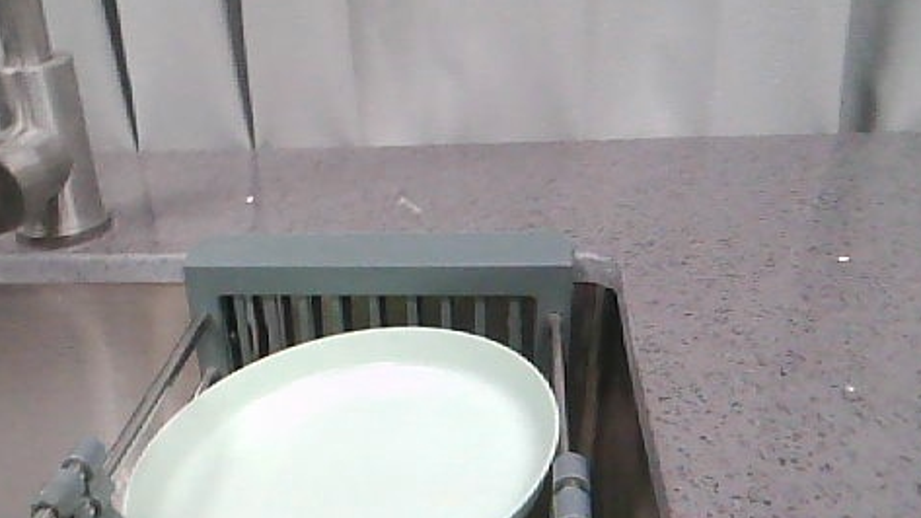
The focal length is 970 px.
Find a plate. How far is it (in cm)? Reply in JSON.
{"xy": [404, 441], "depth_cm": 40.7}
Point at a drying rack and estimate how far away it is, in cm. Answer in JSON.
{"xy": [265, 295], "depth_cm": 47.0}
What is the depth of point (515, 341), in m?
0.46
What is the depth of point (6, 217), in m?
0.46
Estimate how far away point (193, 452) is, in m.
0.42
